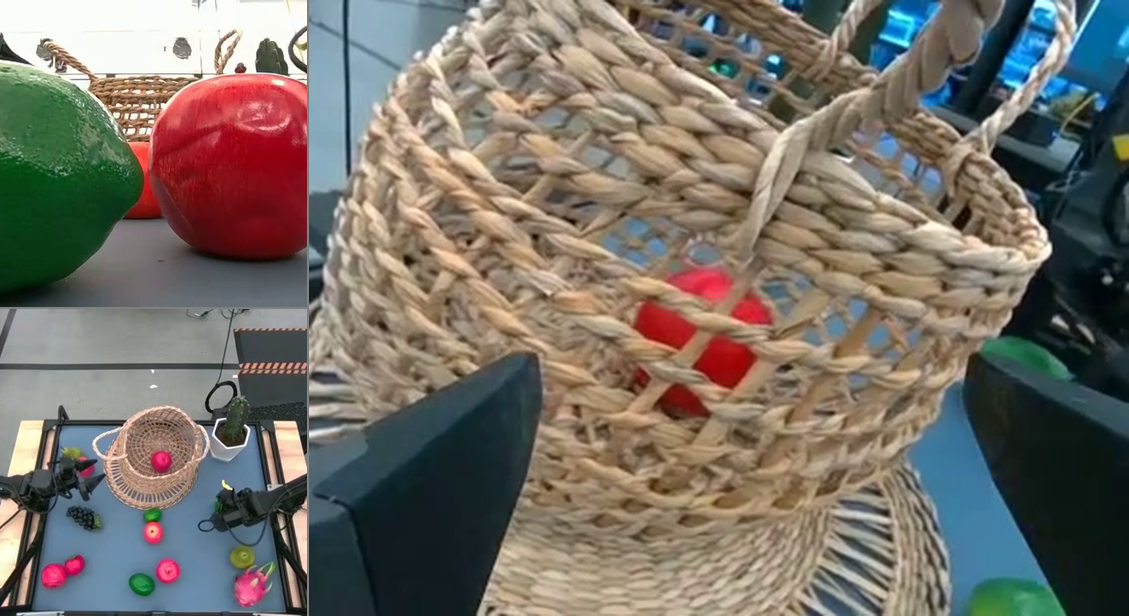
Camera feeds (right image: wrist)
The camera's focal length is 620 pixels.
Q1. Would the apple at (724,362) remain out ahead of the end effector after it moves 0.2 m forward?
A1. nope

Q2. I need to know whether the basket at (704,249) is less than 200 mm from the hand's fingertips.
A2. yep

